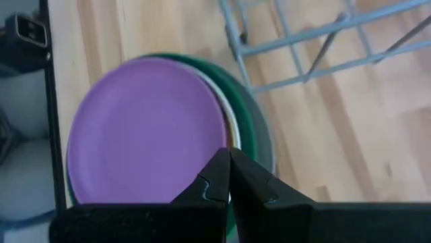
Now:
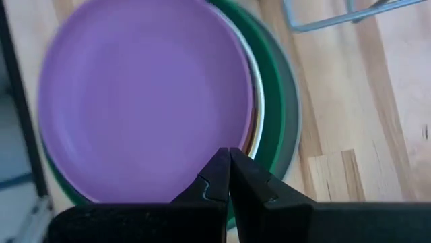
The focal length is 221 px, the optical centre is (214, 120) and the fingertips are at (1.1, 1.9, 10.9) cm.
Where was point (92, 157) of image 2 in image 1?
[103, 190]
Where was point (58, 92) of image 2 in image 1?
[84, 138]
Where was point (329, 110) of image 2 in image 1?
[302, 150]
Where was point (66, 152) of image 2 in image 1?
[84, 185]
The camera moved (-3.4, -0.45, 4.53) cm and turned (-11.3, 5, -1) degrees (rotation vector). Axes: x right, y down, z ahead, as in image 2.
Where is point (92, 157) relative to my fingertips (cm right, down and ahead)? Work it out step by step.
Same point in image 1: (103, 190)
Lens distortion: small, but there's too little parallax to triangulate reliably
Estimated depth ≈ 21.7 cm
Right of the camera ≈ -12.2 cm
Down from the camera ≈ 3.7 cm
Offset = (right, down, depth) - fingertips = (-12.2, 3.7, 21.7) - (1.1, 1.9, 10.9) = (-13.3, 1.8, 10.8) cm
Between the fingers? no
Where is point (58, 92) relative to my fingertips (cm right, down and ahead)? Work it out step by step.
Same point in image 1: (84, 138)
Lens distortion: small
Without the rotation = (84, 138) rotated by (11.3, -5, 1) degrees = (56, 91)
Shift in x = 56 - 58 = -2 px, too small to triangulate
Estimated depth ≈ 21.5 cm
Right of the camera ≈ -15.5 cm
Down from the camera ≈ -2.7 cm
Offset = (right, down, depth) - fingertips = (-15.5, -2.7, 21.5) - (1.1, 1.9, 10.9) = (-16.6, -4.6, 10.6) cm
Between the fingers? no
